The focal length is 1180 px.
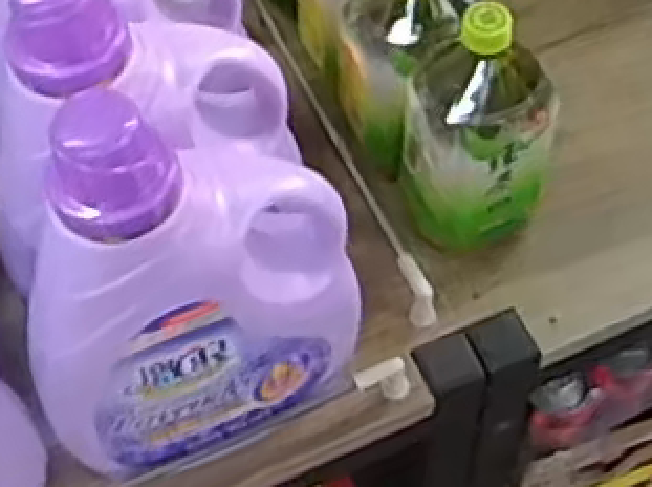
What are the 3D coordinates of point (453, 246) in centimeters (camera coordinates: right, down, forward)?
(9.3, 0.2, 85.7)

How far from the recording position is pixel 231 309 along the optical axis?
65.6 cm

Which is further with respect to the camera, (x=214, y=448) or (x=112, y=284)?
(x=214, y=448)

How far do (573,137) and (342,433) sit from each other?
0.319m

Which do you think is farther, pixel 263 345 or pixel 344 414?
pixel 344 414

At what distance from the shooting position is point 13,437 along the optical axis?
2.309ft

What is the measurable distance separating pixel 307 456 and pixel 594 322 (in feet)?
0.747

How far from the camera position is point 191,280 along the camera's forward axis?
0.622 metres

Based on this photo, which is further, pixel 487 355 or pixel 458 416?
pixel 458 416

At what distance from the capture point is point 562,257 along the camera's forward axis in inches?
34.93

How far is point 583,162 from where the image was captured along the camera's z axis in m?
0.936

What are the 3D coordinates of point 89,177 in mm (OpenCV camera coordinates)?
(-114, -32, 574)

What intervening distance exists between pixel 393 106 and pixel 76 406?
300mm

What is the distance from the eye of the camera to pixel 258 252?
2.199ft

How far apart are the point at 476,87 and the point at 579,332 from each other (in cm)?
20.7

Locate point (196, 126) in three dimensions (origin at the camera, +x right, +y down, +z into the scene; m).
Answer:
(-0.075, -0.068, 0.691)

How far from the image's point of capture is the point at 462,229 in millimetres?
844

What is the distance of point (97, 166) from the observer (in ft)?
1.871

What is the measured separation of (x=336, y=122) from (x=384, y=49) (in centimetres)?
13.8

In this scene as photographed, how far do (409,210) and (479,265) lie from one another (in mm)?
68

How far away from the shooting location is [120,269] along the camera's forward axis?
606 millimetres

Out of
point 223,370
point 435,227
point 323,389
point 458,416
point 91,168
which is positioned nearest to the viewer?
point 91,168

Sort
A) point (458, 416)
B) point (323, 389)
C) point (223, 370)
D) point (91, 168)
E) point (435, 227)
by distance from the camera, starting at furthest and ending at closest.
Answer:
point (458, 416), point (435, 227), point (323, 389), point (223, 370), point (91, 168)
